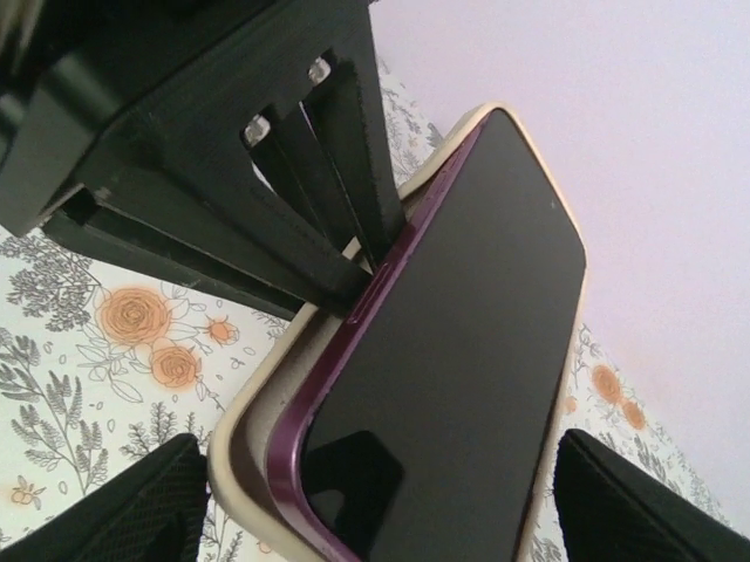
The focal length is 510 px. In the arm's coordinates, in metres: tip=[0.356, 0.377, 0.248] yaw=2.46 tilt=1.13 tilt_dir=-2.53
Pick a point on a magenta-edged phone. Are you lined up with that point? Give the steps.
Magenta-edged phone: pixel (409, 433)
Where the gripper would land if lowered vertically: (386, 464)
Gap right in the picture ≈ 0.004 m
Gap up in the picture ≈ 0.006 m
Picture right, in the arm's axes = (cos(yaw), sin(yaw)) = (cos(2.46), sin(2.46)) = (-0.777, 0.630)
Picture up, in the arm's axes = (-sin(yaw), cos(yaw)) = (-0.630, -0.777)
Move = gap right · picture right + gap up · picture up = 0.004 · (-0.777, 0.630) + 0.006 · (-0.630, -0.777) = (-0.007, -0.002) m
Goal = tip + move = (0.356, 0.377) + (-0.007, -0.002) = (0.349, 0.375) m
Distance to move = √((-0.007)² + (-0.002)²) = 0.007 m
Lined up (within 0.02 m)? 0.007 < 0.02, so yes
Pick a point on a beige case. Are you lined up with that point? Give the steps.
Beige case: pixel (237, 450)
Where the gripper would land if lowered vertically: (386, 464)
Gap right in the picture ≈ -0.028 m
Gap up in the picture ≈ -0.001 m
Picture right, in the arm's axes = (cos(yaw), sin(yaw)) = (cos(2.46), sin(2.46)) = (-0.777, 0.630)
Picture up, in the arm's axes = (-sin(yaw), cos(yaw)) = (-0.630, -0.777)
Move = gap right · picture right + gap up · picture up = -0.028 · (-0.777, 0.630) + (-0.001) · (-0.630, -0.777) = (0.022, -0.017) m
Goal = tip + move = (0.356, 0.377) + (0.022, -0.017) = (0.378, 0.360) m
Distance to move = √(0.022² + (-0.017)²) = 0.028 m
Lined up (within 0.02 m)? 0.028 ≥ 0.02, so no
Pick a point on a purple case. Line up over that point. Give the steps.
Purple case: pixel (288, 433)
Where the gripper would land if lowered vertically: (386, 464)
Gap right in the picture ≈ -0.023 m
Gap up in the picture ≈ 0.000 m
Picture right, in the arm's axes = (cos(yaw), sin(yaw)) = (cos(2.46), sin(2.46)) = (-0.777, 0.630)
Picture up, in the arm's axes = (-sin(yaw), cos(yaw)) = (-0.630, -0.777)
Move = gap right · picture right + gap up · picture up = -0.023 · (-0.777, 0.630) + 0.000 · (-0.630, -0.777) = (0.018, -0.014) m
Goal = tip + move = (0.356, 0.377) + (0.018, -0.014) = (0.374, 0.363) m
Distance to move = √(0.018² + (-0.014)²) = 0.023 m
Lined up before the move (within 0.02 m)? 0.023 ≥ 0.02, so no
